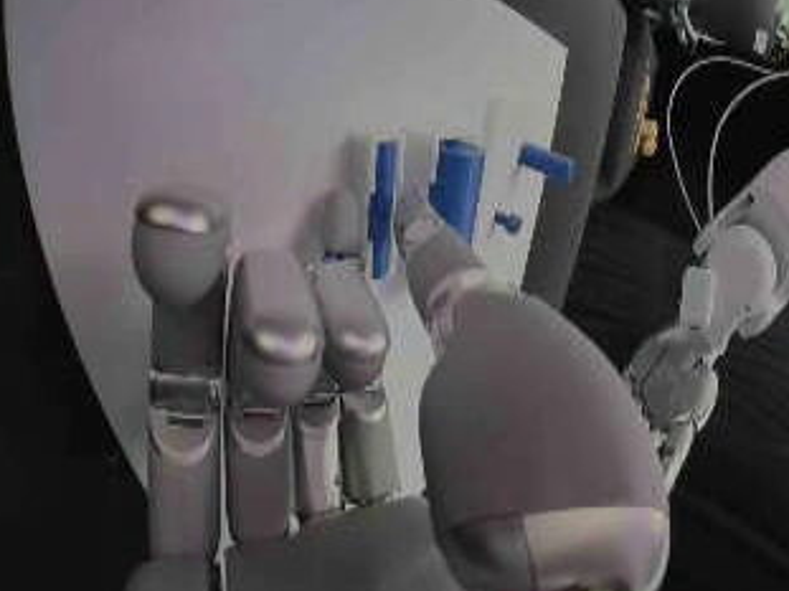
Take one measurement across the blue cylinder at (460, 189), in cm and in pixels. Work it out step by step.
True size ~ 2.2 cm
Edge pixels: (433, 186), (478, 192)
Size in pixels = sqrt((478 - 433)**2 + (192 - 186)**2) = 45 px
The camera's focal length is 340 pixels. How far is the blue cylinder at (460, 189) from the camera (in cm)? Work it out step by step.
Distance = focal length * true size / size in pixels = 340 * 2.2 / 45 = 16.6 cm
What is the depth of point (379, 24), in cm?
12.0
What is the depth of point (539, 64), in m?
0.233
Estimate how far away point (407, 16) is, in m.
0.128
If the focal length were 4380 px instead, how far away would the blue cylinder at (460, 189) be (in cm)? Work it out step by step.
Distance = focal length * true size / size in pixels = 4380 * 2.2 / 45 = 214.1 cm
